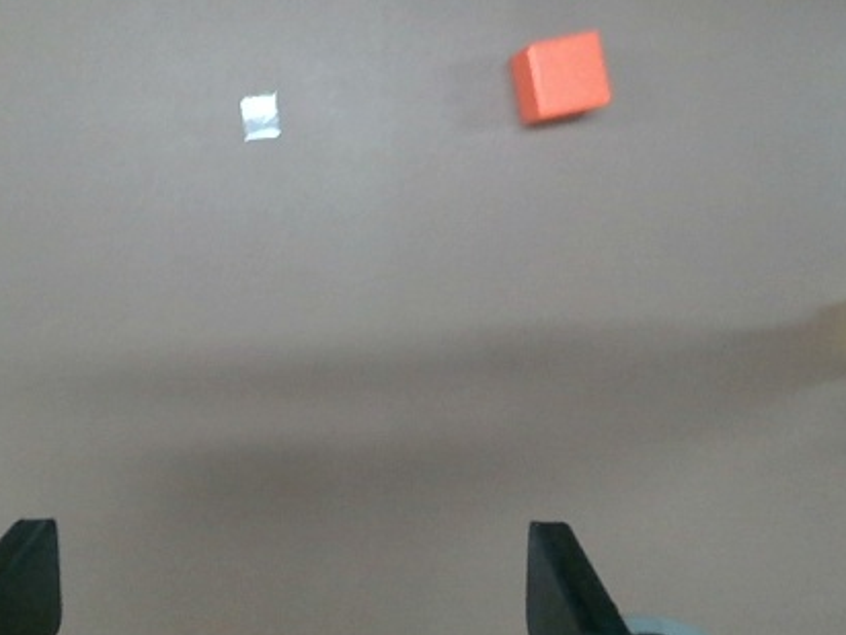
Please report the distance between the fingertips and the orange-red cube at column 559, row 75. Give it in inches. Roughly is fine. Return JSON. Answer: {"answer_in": 17}
